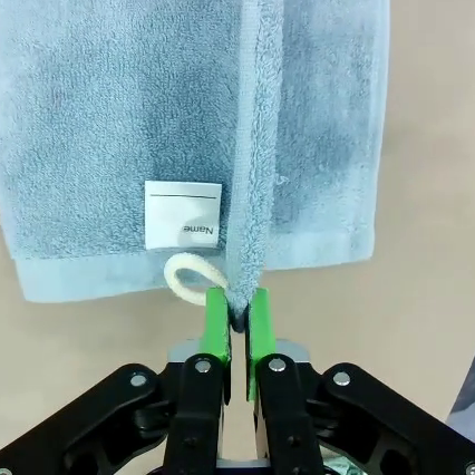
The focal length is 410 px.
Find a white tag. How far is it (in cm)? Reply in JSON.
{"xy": [183, 213], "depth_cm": 18.4}
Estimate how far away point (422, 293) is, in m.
0.22
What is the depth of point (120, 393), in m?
0.09
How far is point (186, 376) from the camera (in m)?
0.10
